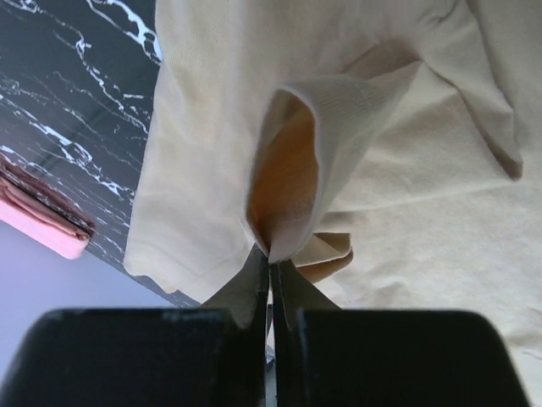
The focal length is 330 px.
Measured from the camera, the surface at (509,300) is 7.6 inches away.
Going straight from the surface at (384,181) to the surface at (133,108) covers 6.4 inches.
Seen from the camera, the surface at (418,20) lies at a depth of 4.0 inches.
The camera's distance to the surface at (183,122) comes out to 7.5 inches.
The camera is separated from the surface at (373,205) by 7.0 inches.
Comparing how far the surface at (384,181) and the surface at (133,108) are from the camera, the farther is the surface at (133,108).
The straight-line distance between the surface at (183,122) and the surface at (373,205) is 4.6 inches.
